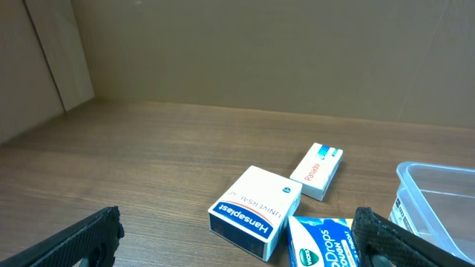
Quick one: lateral offset from the jaws to the container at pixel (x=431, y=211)? I need it in m. Answer in JSON. Count right as positive.
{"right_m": 0.158}
Along the tool's pointing axis, how far past the tip is the container? I need it in m. Answer in JSON.
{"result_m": 0.076}
